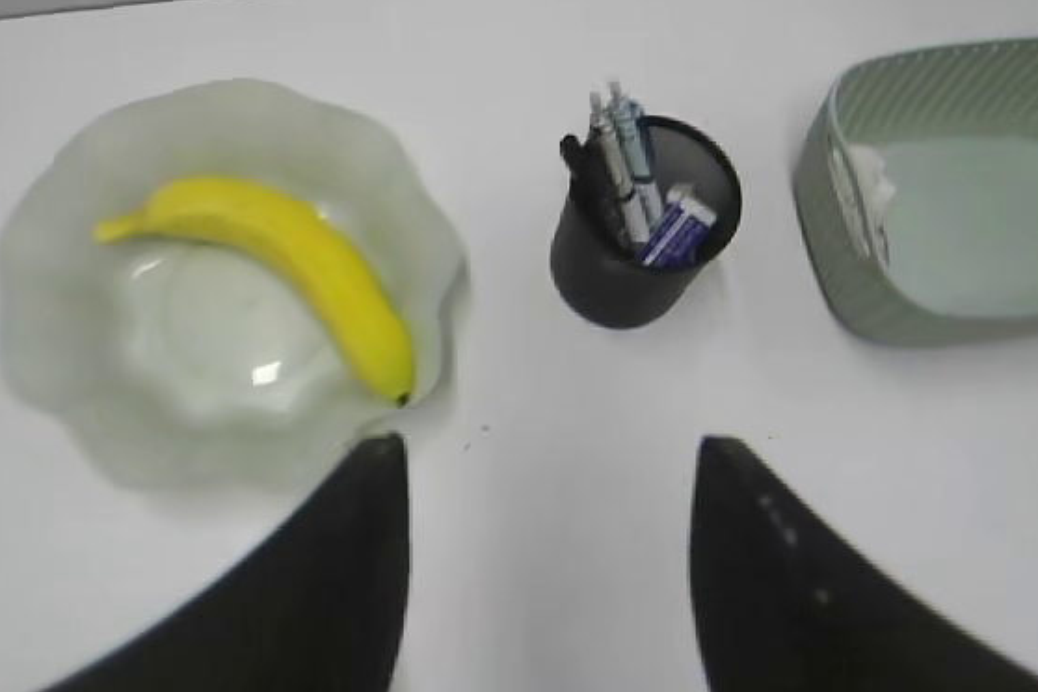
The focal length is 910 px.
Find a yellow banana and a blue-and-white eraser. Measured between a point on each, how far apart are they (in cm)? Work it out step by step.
Yellow banana: pixel (289, 263), depth: about 46.9 cm
Blue-and-white eraser: pixel (678, 229), depth: about 44.6 cm
Offset across the image: about 19.7 cm
Depth offset = 46.9 - 44.6 = 2.3 cm
Distance = sqrt(offset across the image^2 + depth offset^2) = sqrt(19.7^2 + 2.3^2) = 19.8 cm
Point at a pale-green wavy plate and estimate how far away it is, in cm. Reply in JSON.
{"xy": [67, 382], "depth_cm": 43.8}
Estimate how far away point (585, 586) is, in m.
0.464
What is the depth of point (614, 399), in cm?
49.9
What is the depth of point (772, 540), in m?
0.090
